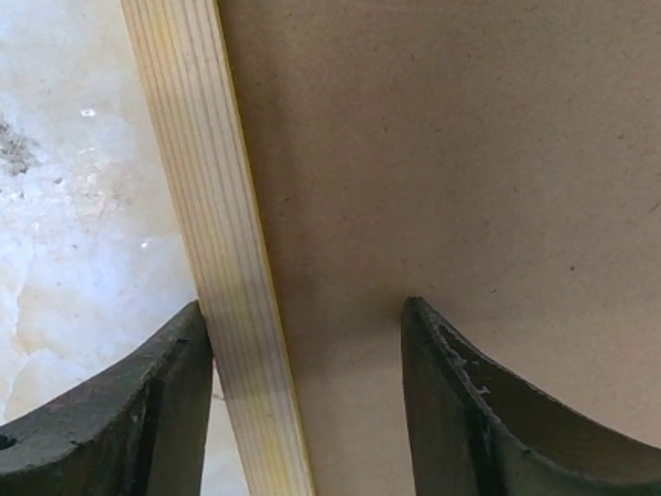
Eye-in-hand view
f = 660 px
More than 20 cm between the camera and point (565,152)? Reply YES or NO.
NO
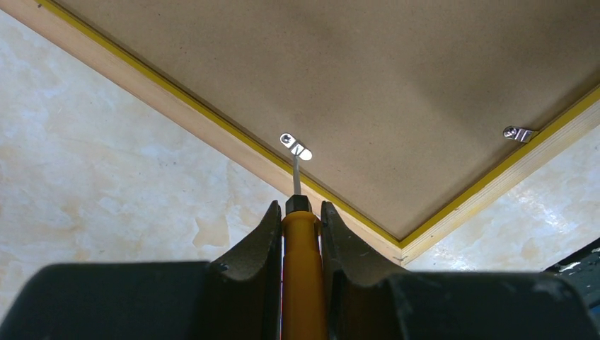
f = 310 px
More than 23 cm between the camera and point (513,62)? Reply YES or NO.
NO
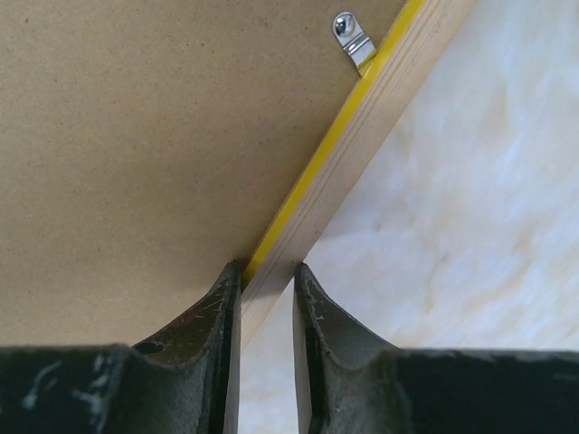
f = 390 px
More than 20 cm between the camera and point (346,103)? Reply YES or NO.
NO
